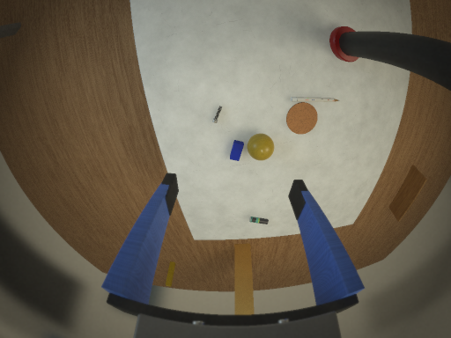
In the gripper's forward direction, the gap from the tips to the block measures 11.1 inches.
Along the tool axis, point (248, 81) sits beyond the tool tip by 11.5 inches.
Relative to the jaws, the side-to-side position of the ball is 2.5 inches to the right.
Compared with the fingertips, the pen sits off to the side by 7.7 inches to the right.
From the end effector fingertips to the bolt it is 11.4 inches.
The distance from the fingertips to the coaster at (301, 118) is 13.5 inches.
